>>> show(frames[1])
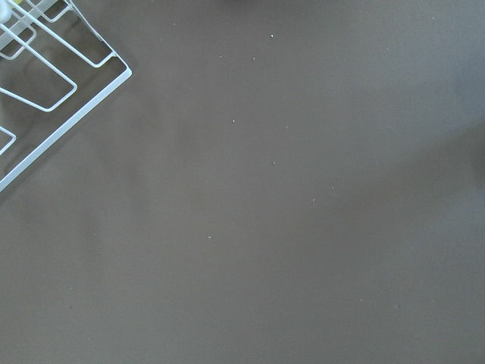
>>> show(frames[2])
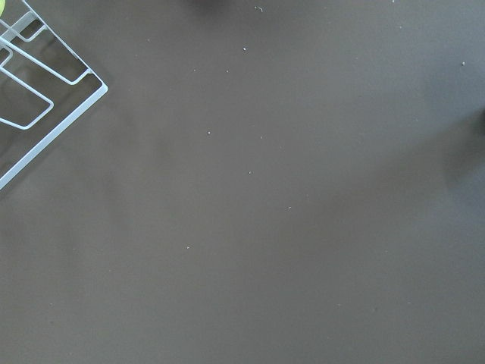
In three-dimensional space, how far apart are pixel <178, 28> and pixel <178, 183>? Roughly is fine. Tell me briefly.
Around 7 inches.

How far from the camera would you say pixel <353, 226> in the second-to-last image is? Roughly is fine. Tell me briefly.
15 inches from the camera.

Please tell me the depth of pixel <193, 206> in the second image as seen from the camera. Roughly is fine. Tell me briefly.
Estimated at 16 inches.

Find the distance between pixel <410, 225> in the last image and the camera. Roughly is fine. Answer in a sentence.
It's 16 inches away.

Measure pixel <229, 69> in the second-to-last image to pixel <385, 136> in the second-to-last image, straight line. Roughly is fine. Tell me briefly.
Close to 8 inches.

